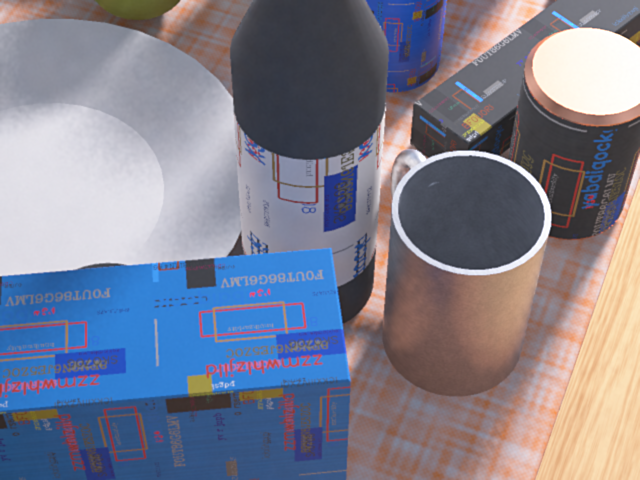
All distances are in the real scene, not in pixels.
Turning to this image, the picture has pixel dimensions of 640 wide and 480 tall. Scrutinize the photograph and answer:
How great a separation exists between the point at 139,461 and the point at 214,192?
0.309m

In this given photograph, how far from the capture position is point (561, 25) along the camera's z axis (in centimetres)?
86.7

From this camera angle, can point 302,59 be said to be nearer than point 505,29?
Yes

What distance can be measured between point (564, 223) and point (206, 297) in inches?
13.22

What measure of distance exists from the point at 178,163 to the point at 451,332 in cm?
23.0

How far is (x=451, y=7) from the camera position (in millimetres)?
932

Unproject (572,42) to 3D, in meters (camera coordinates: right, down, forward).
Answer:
(0.142, -0.111, 0.756)

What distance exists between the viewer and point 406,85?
87.1 cm

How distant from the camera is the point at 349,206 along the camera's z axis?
68.8 centimetres

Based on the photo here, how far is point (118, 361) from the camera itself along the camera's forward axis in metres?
0.498

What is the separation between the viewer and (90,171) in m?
0.835

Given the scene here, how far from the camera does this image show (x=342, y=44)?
61.0 centimetres

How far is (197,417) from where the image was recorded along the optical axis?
1.649ft

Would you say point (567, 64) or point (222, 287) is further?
point (567, 64)

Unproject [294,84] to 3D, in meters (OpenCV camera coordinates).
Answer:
(-0.012, -0.071, 0.616)

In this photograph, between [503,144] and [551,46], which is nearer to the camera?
[551,46]

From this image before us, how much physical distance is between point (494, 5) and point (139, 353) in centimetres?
51.5
